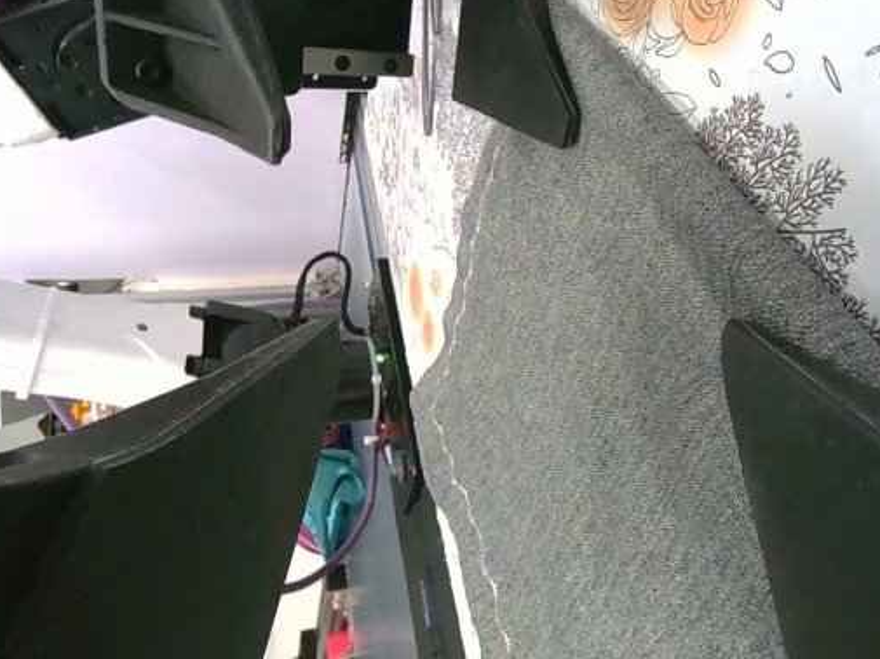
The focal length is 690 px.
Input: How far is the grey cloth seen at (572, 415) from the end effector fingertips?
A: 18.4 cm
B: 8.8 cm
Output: B
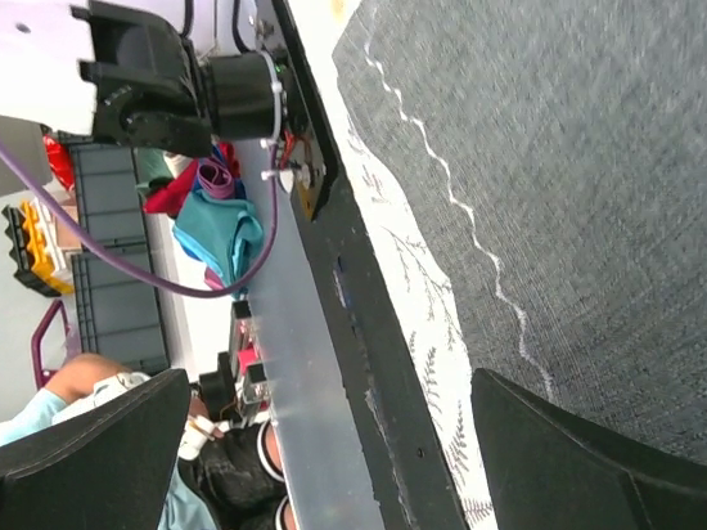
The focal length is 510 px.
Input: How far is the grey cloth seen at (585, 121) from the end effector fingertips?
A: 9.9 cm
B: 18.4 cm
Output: A
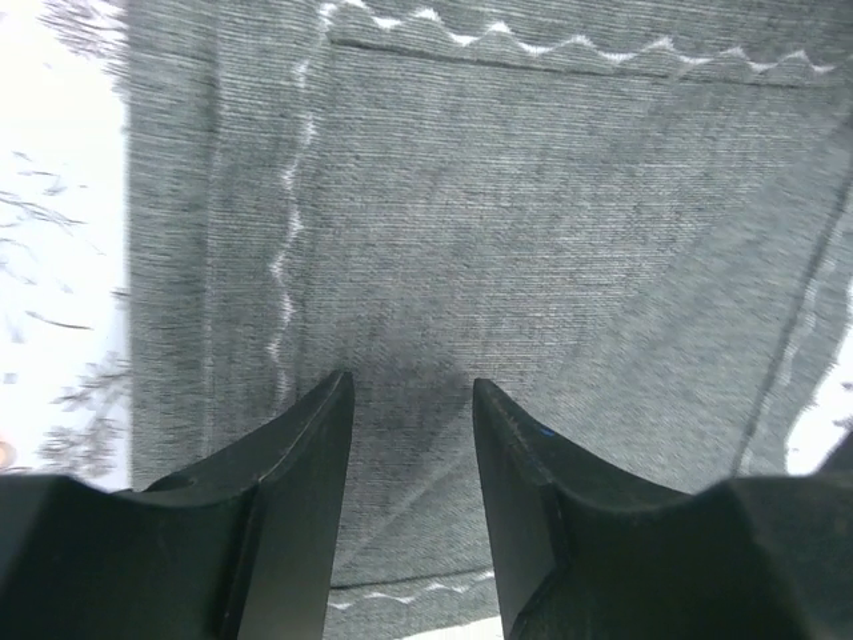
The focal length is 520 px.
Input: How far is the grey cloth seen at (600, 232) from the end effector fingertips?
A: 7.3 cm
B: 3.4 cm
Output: A
